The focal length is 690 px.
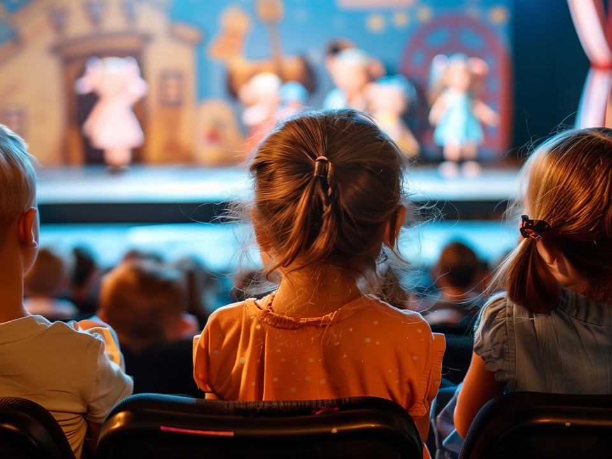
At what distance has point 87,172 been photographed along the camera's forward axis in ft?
17.2

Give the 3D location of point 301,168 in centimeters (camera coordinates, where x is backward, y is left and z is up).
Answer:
(-105, 1, 9)

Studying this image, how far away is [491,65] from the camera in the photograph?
506 centimetres

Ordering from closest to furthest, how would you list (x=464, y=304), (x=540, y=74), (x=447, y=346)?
(x=447, y=346) < (x=464, y=304) < (x=540, y=74)

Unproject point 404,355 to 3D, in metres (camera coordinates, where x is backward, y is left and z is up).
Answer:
(-1.06, -0.15, -0.19)

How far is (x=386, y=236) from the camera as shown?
1.13 m

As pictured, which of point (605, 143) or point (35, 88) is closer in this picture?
point (605, 143)

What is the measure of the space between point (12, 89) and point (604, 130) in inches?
195

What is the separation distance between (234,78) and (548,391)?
14.2 feet

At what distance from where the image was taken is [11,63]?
514 centimetres

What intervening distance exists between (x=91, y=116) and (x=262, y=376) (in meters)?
4.54

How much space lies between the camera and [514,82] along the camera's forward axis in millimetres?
5067

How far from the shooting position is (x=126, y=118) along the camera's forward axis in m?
5.19

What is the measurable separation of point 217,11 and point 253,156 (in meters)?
4.27

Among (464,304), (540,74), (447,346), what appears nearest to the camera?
(447,346)

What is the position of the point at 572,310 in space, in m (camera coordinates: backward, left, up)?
(-1.12, -0.43, -0.13)

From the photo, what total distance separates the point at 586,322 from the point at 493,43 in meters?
4.30

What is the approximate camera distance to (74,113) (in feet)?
17.0

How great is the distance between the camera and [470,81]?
5.06 meters

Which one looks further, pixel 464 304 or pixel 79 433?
pixel 464 304

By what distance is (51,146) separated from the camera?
5209 mm

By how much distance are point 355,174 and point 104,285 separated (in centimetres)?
109

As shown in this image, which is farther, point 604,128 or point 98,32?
point 98,32
